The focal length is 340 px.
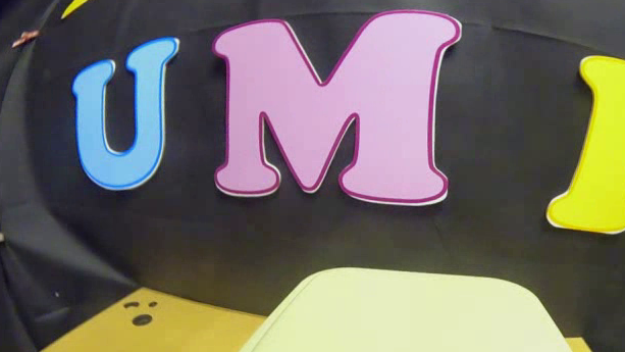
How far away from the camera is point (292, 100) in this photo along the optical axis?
42.9 cm

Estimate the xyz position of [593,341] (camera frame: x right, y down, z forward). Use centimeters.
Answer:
(50.5, 33.6, 36.2)

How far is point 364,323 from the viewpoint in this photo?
199 millimetres

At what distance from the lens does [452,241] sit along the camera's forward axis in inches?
16.31

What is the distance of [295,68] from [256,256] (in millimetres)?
340

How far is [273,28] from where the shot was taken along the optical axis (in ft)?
1.355

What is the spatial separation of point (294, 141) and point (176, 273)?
454mm

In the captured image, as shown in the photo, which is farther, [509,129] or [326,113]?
[326,113]

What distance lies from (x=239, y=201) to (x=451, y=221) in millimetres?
318

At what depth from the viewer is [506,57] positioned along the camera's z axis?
12.91 inches

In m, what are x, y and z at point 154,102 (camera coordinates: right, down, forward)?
(-0.272, -0.147, 0.491)

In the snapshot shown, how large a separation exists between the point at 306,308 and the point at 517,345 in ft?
0.496

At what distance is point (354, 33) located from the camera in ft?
1.259

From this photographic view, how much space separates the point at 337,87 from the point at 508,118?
8.51 inches

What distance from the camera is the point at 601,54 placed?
274 mm

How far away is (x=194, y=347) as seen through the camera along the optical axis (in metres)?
0.537

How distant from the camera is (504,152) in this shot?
358mm

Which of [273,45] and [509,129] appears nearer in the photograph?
[509,129]

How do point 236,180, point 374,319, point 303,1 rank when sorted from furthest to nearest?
point 236,180 > point 303,1 > point 374,319

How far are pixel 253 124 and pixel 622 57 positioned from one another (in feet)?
1.691

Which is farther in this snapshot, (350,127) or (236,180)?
(236,180)

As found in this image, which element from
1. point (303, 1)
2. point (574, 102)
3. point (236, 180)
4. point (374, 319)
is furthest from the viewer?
point (236, 180)

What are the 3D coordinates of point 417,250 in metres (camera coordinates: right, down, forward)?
(0.148, 0.119, 0.437)
